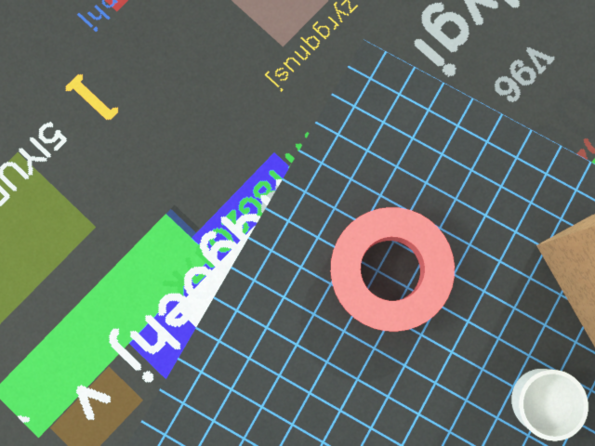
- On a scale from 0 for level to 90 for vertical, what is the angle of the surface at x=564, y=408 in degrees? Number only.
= 0
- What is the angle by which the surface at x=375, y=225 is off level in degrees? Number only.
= 0
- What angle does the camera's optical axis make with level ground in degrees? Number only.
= 82
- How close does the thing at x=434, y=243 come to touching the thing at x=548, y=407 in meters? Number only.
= 0.055
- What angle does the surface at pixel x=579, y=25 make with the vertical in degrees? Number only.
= 90
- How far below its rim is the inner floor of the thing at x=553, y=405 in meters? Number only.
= 0.014
